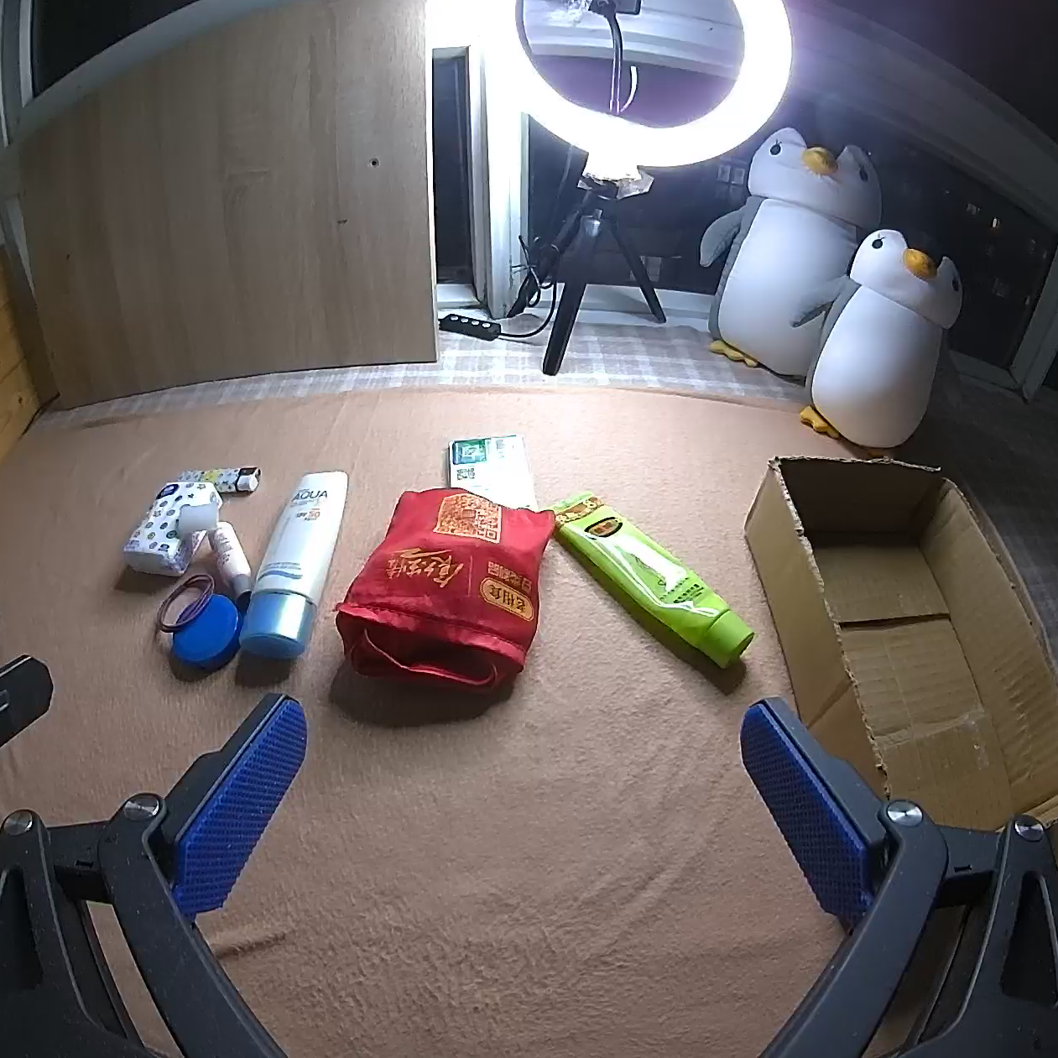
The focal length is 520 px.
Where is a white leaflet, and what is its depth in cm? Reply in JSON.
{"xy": [494, 461], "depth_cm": 37.3}
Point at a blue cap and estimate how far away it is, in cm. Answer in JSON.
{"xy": [207, 634], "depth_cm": 27.0}
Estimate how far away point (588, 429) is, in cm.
41.0
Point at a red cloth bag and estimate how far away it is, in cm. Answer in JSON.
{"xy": [448, 587], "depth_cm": 25.9}
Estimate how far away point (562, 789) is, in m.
0.233
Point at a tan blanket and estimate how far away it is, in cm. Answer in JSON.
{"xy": [519, 849], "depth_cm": 21.4}
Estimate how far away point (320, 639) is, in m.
0.287
